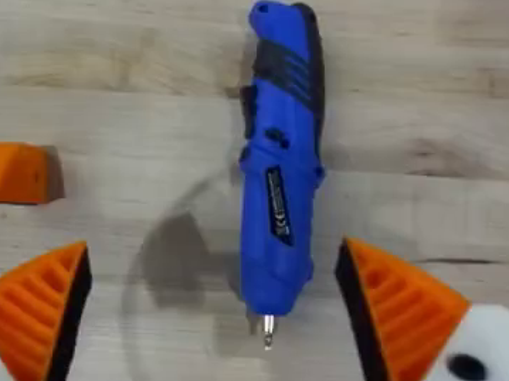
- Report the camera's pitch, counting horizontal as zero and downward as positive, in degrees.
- 86°
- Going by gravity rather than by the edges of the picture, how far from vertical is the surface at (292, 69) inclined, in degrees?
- 88°
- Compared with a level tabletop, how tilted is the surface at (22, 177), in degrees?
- 88°
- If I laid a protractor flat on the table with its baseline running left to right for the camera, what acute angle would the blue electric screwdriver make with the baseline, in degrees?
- 90°
